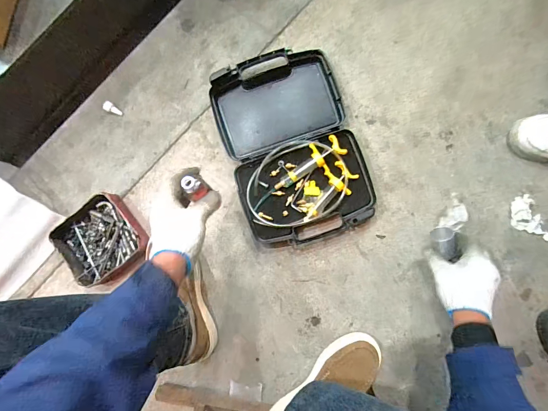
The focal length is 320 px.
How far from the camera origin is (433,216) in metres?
0.665

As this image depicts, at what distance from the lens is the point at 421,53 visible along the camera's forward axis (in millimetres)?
686

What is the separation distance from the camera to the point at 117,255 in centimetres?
69.1

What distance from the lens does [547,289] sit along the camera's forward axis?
0.644 m

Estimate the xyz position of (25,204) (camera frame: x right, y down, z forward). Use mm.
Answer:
(-518, -3, 662)

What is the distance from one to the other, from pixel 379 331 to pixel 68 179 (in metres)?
0.769

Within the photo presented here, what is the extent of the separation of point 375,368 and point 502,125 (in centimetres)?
56.9

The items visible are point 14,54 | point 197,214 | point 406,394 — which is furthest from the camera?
point 406,394

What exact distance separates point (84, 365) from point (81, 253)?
0.486m

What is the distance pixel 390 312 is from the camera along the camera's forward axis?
67.5 centimetres

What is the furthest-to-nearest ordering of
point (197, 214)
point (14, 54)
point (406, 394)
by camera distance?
1. point (406, 394)
2. point (14, 54)
3. point (197, 214)

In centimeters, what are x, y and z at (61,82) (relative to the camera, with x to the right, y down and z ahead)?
(-45.9, -26.6, 68.4)

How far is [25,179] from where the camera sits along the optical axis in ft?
2.409

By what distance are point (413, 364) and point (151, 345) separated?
1.836 feet

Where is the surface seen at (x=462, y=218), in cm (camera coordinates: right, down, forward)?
(34.5, 2.3, 58.1)

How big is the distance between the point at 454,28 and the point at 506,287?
1.835 ft

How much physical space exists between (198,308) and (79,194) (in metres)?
0.384

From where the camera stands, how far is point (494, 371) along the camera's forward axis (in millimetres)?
406

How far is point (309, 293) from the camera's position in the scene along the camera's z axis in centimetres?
68.2

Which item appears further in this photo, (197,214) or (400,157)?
(400,157)

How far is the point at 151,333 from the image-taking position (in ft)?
1.151

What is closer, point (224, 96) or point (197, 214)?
point (197, 214)
